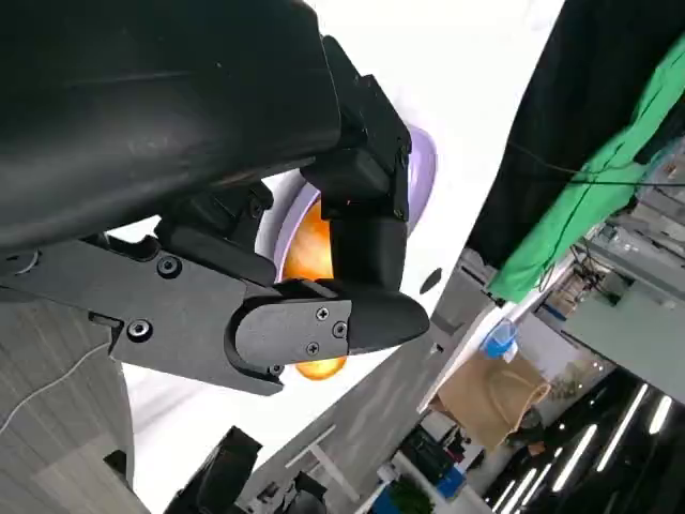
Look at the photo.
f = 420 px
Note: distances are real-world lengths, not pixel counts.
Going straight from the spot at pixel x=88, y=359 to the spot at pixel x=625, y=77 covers 52.9 inches.
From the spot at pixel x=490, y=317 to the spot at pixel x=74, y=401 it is 46.9 inches.
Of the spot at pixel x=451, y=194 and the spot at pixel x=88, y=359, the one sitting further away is the spot at pixel x=88, y=359.
